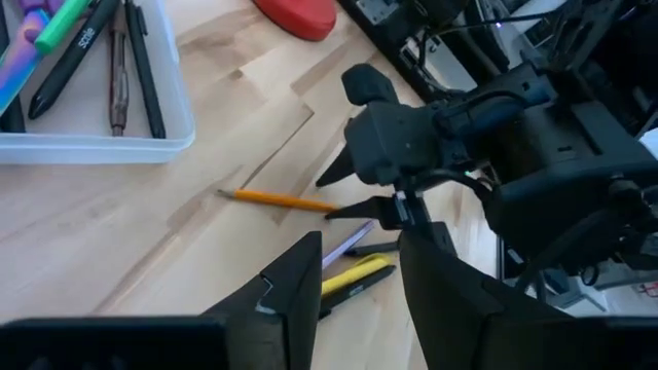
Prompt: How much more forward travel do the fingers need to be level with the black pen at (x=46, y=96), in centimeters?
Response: 11.3 cm or so.

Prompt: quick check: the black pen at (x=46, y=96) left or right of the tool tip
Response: Left, no doubt.

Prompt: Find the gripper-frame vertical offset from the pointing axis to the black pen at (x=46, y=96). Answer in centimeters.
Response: It's 4.0 cm up in the gripper's frame.

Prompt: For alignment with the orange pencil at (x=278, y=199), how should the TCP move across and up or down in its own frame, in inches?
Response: You'd move 2.3 in left and 2.1 in down.

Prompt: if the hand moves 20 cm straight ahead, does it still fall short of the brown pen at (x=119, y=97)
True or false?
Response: false

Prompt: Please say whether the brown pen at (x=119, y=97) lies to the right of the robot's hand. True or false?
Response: false

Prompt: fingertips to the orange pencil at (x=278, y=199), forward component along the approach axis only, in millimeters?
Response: 175 mm forward.

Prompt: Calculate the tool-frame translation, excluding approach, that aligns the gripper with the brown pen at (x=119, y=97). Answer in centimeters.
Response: Move 16.3 cm left and 3.6 cm up.

